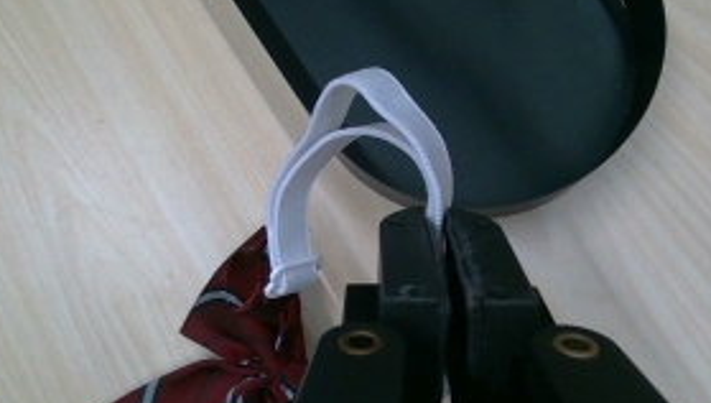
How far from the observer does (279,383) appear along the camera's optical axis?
0.224 m

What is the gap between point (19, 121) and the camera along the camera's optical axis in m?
0.271

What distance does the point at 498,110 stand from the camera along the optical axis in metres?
0.250

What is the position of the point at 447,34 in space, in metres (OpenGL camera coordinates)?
(0.043, 0.078, -0.260)

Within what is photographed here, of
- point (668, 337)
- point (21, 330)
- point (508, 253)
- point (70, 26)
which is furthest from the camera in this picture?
point (70, 26)

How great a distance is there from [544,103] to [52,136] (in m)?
0.230

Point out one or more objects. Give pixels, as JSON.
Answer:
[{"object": "bow tie", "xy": [222, 348]}]

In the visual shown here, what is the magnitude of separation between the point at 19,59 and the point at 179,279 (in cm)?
13.9

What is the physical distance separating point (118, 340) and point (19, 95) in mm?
130

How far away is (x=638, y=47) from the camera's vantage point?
0.805 ft

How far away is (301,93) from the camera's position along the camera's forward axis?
25.5 cm

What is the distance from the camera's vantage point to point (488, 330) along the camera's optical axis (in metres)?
0.073

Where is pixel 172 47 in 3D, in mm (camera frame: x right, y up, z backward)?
(-88, 74, -272)

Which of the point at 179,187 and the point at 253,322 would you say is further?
the point at 179,187

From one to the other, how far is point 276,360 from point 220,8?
0.553 feet

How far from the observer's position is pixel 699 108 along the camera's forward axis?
0.797 feet

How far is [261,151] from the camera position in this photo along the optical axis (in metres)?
0.257

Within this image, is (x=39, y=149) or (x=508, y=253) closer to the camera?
(x=508, y=253)
